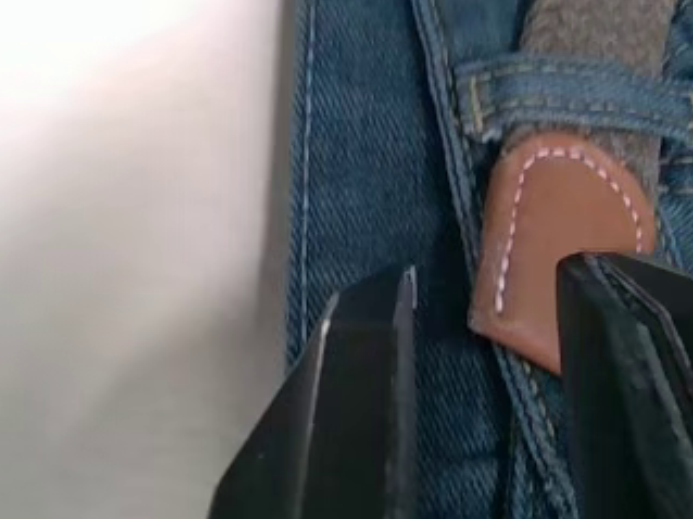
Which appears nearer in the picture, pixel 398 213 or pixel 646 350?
pixel 646 350

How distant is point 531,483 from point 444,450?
13 mm

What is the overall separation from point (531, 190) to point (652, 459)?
0.070m

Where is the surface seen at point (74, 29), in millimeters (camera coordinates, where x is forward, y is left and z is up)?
(150, 47, 40)

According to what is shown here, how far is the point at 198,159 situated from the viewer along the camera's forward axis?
144 millimetres

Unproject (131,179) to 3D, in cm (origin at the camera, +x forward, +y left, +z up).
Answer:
(14.2, 3.5, 1.3)

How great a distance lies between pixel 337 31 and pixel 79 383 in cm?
7.1

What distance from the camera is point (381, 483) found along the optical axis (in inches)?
2.44

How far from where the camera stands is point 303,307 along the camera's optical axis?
13.0 cm

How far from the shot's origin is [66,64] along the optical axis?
0.147 meters

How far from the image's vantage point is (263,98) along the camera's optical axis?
0.149m

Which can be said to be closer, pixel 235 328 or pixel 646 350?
pixel 646 350

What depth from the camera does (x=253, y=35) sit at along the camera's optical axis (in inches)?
6.00

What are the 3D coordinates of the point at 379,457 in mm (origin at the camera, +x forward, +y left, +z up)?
(64, -3, -14)

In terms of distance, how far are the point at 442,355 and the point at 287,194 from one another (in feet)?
0.127

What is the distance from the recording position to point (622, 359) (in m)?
0.070

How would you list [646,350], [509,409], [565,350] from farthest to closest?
[509,409], [565,350], [646,350]

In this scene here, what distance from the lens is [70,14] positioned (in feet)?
0.493

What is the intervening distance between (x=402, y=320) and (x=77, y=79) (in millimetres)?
92

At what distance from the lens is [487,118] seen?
0.131 meters

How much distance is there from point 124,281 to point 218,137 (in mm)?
29

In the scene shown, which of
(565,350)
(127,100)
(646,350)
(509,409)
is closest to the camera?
(646,350)

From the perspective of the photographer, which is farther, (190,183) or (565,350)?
(190,183)
